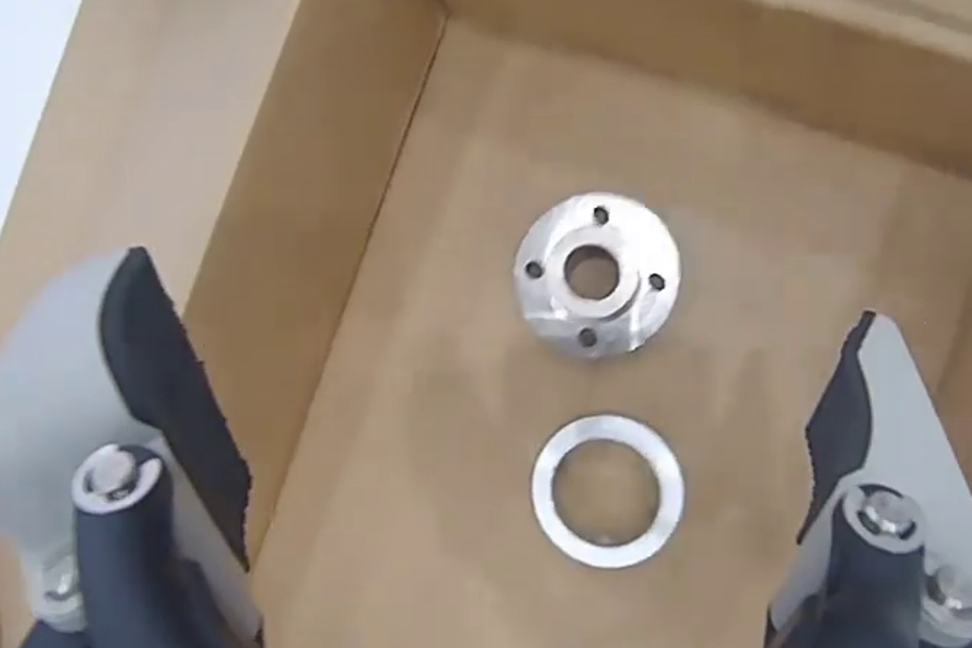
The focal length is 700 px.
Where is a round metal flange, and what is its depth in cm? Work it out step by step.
Pixel: (603, 231)
Endpoints: (597, 192), (597, 358)
Size in the image = 358 - 192 = 166 px
Actual size ≈ 5.6 cm
Depth = focal length · actual size / size in the image = 700 · 5.6 / 166 = 23.6 cm
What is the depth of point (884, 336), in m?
0.11
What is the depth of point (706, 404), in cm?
23.2
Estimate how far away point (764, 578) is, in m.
0.22
